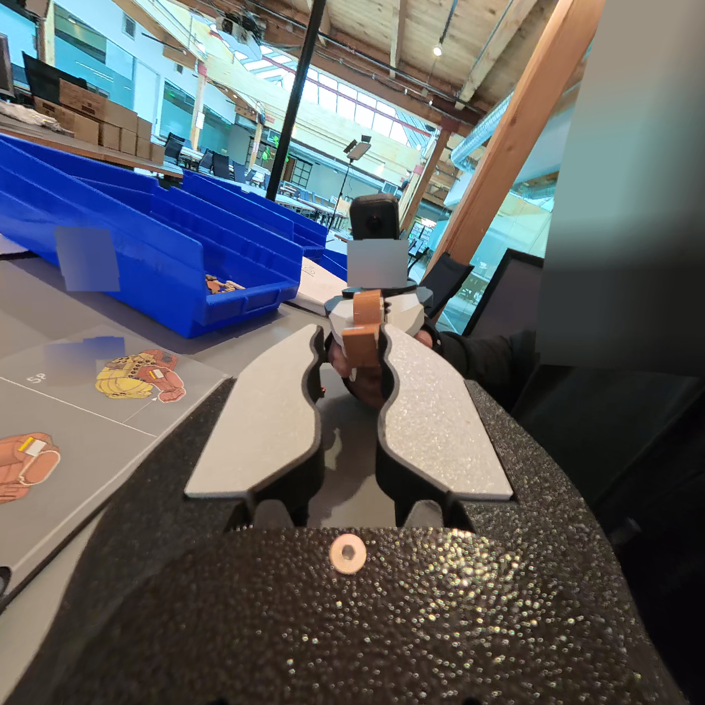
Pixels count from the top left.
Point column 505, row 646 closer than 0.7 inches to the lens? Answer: nope
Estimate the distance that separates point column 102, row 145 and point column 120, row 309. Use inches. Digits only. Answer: 99.5
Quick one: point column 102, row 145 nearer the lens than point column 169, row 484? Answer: nope
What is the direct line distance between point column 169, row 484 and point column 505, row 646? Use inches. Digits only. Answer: 2.6
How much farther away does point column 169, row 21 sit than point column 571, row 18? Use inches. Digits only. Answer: 144.2
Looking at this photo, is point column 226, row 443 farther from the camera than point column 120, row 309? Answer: nope
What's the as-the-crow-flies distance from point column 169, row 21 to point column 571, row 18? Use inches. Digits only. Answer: 266.9
